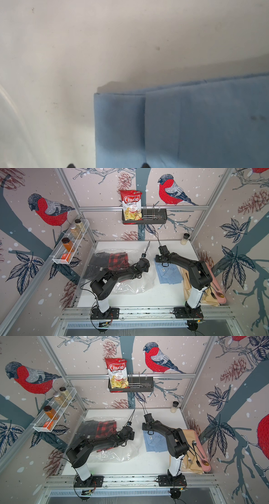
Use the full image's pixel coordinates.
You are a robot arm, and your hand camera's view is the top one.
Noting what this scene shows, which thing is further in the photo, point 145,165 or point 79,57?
point 79,57

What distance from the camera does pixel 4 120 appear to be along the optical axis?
15.0cm

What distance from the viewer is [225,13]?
0.158 m

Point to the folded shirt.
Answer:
(218, 137)

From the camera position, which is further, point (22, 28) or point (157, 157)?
point (22, 28)

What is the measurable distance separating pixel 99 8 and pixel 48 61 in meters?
0.076

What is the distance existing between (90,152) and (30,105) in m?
0.083

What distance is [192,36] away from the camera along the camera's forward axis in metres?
0.156

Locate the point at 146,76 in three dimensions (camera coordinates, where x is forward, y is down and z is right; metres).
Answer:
(0.153, -0.007, 0.010)

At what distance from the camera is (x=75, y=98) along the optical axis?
5.95 inches

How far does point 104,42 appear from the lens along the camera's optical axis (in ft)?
0.512

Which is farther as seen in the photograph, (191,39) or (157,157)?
(191,39)

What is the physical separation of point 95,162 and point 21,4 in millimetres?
190

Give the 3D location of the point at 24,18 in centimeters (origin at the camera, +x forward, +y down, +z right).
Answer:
(16.1, -7.3, -13.1)

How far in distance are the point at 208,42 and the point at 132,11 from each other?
7.7cm

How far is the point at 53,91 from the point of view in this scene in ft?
0.497

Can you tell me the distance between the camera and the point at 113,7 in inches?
6.31

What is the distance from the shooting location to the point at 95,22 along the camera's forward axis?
6.24 inches
